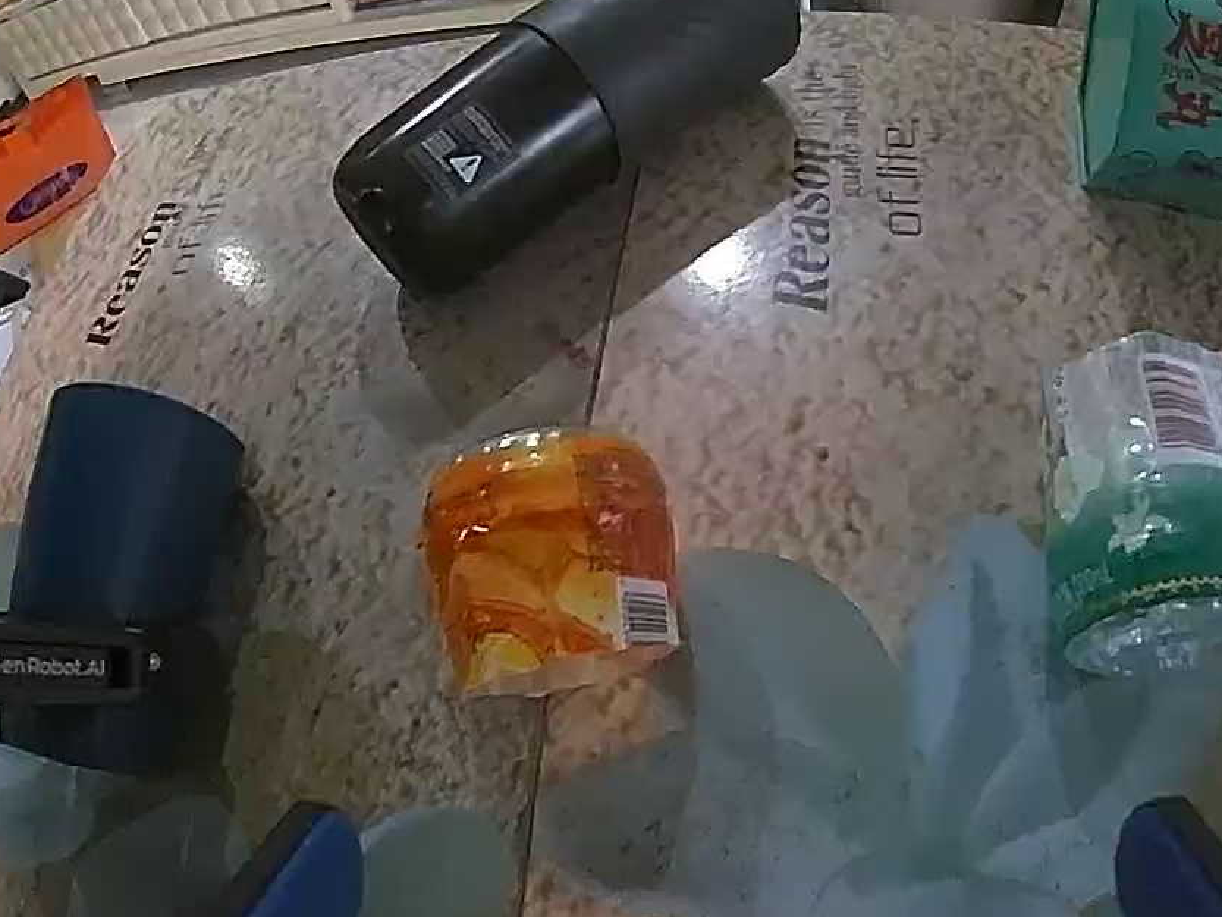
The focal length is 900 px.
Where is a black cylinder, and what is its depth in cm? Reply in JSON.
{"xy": [559, 110], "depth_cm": 27.0}
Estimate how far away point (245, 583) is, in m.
0.273
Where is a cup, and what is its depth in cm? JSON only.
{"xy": [126, 556], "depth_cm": 22.4}
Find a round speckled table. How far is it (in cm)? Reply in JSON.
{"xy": [882, 366], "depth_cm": 28.8}
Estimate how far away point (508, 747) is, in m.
0.247
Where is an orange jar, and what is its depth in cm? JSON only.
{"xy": [552, 556], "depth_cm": 20.5}
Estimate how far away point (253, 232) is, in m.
0.341
